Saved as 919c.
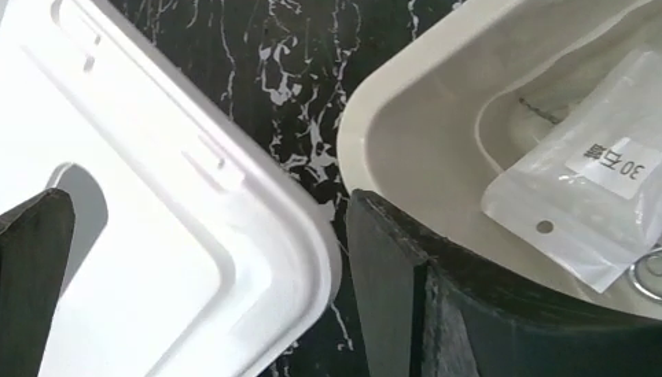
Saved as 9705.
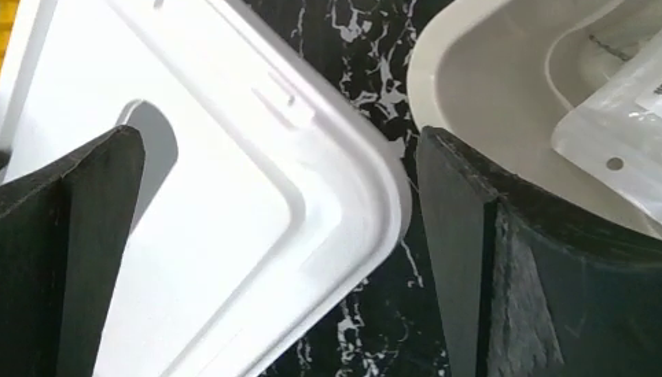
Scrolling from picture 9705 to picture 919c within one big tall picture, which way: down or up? Up
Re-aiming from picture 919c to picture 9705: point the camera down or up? Down
